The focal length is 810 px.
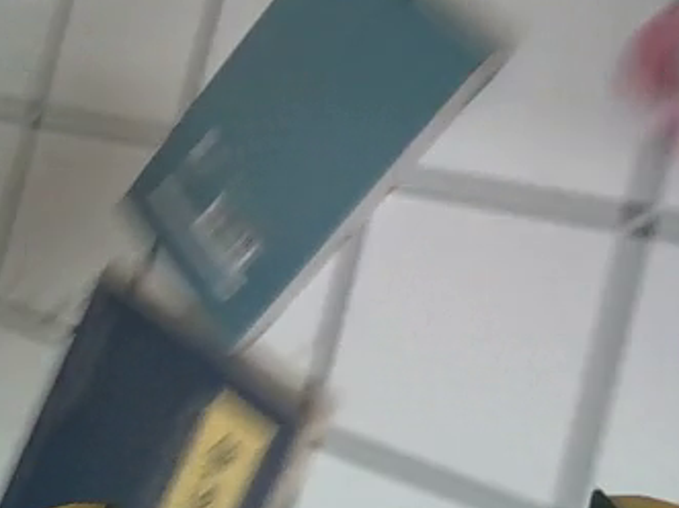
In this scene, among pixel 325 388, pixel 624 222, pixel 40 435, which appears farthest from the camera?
pixel 40 435

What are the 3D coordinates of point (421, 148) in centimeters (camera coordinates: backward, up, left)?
(-29.5, 3.8, -3.0)

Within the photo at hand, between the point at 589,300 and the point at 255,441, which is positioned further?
the point at 255,441

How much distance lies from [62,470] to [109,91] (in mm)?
176

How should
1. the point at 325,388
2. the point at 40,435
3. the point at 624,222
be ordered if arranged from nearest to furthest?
the point at 624,222
the point at 325,388
the point at 40,435

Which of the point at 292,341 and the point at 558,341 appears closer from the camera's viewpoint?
the point at 558,341

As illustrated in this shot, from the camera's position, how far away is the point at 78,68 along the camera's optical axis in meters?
0.398

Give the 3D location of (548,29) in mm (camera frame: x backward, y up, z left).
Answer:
(-282, 79, -73)

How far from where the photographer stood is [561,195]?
0.891ft

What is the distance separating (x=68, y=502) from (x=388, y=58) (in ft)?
0.763

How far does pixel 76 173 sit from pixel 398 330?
18.8 cm

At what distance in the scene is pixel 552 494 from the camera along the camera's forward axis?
0.259 meters

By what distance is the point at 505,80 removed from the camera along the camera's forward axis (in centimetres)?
28.8

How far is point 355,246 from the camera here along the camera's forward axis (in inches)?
12.08

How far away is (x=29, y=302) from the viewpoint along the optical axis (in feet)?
1.282

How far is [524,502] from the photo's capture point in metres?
0.263

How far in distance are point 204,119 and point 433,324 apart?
0.427 feet

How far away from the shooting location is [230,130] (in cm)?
32.8

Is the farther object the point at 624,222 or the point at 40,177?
the point at 40,177

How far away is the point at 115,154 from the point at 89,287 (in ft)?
0.207

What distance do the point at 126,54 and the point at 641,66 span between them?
0.236 metres

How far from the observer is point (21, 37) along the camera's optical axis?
42.5 centimetres

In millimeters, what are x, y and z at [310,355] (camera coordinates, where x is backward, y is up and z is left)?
(-310, -39, 11)
